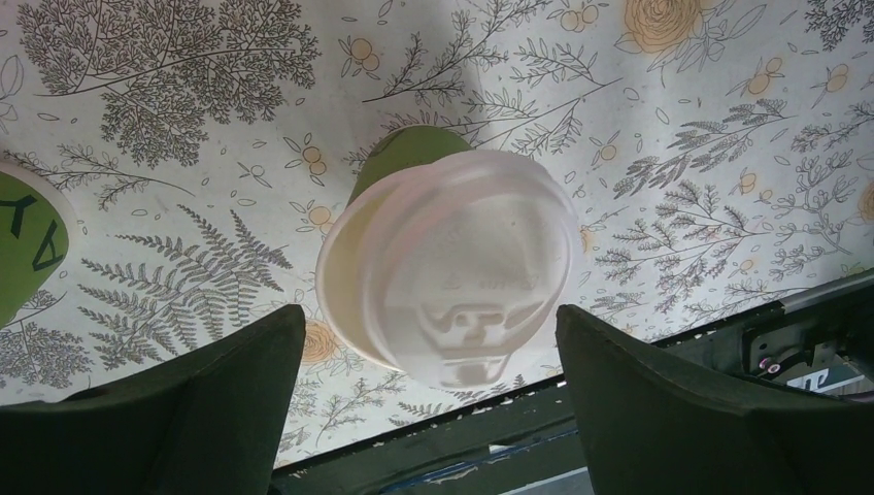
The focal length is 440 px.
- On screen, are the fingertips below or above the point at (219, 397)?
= above
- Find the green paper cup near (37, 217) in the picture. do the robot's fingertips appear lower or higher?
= lower
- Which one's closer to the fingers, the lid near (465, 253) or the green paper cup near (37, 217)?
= lid
